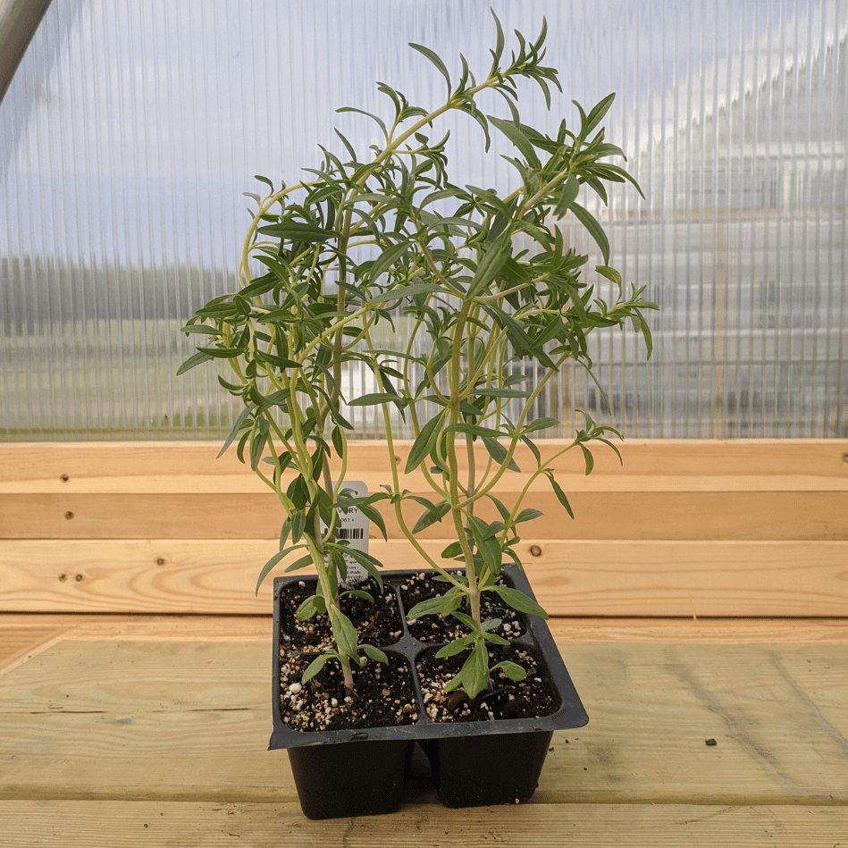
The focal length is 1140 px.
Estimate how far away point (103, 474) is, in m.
0.787
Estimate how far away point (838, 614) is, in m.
0.762
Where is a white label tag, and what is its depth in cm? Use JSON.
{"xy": [354, 532], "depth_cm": 62.3}
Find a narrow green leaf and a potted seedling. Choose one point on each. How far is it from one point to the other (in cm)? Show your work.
Narrow green leaf: pixel (297, 231), depth ~ 47.9 cm
Potted seedling: pixel (427, 382), depth ~ 50.4 cm
Difference in the image plane ~ 8.4 cm
Depth difference = 50.4 - 47.9 = 2.5 cm
Distance = sqrt(difference in the image plane**2 + depth difference**2) = sqrt(8.4**2 + 2.5**2) = 8.8 cm
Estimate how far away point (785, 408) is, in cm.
77.8
